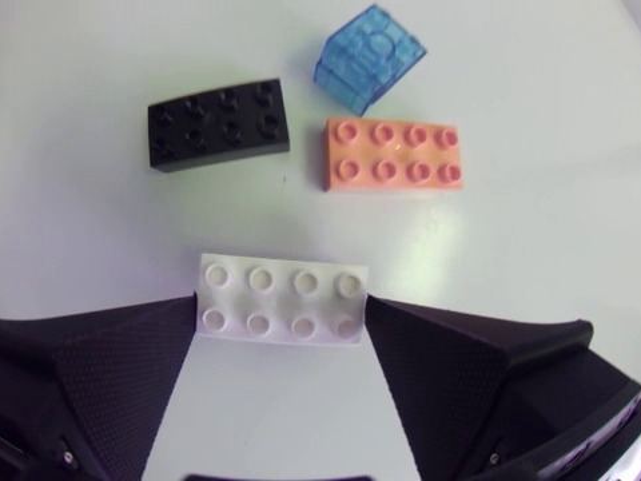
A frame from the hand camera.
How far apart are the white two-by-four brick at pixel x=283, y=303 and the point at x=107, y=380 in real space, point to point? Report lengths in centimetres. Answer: Roughly 6.9 centimetres
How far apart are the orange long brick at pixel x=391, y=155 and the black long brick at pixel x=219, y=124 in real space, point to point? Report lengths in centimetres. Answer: Roughly 7.4 centimetres
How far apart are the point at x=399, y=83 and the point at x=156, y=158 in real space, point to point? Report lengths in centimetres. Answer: Roughly 12.7 centimetres
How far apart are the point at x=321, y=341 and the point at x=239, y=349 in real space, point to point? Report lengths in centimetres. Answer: Roughly 5.3 centimetres
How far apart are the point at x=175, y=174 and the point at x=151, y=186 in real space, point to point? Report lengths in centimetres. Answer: Roughly 1.5 centimetres
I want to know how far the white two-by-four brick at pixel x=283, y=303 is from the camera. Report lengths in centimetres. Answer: Roughly 11.1 centimetres
